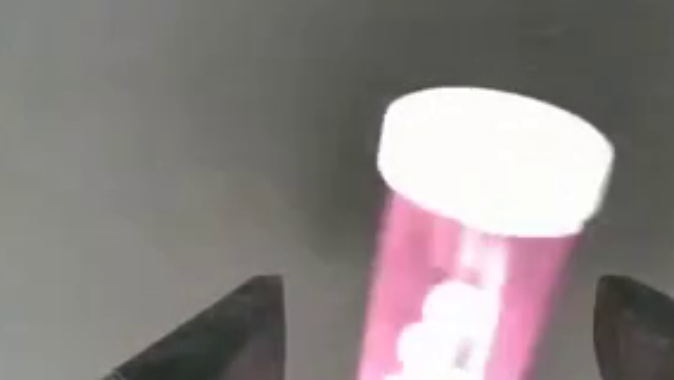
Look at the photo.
What depth would a depth sensor at the camera report for the surface at (195, 184)?

The camera sees the surface at (195, 184) at a depth of 12.1cm.

How far are the surface at (214, 3) and the surface at (290, 10) from each other?

distance from the surface at (214, 3) to the surface at (290, 10) is roughly 1.1cm

When you look at this picture and think about how far things are from the camera, which would you say is nearer, the surface at (290, 10) or the surface at (29, 374)?

For the surface at (290, 10) versus the surface at (29, 374), closer to the camera is the surface at (290, 10).

Is the surface at (328, 269) more than 29cm from where the picture was taken? (Y/N)

N

More than 20cm between the camera and the surface at (167, 155)? (Y/N)

N

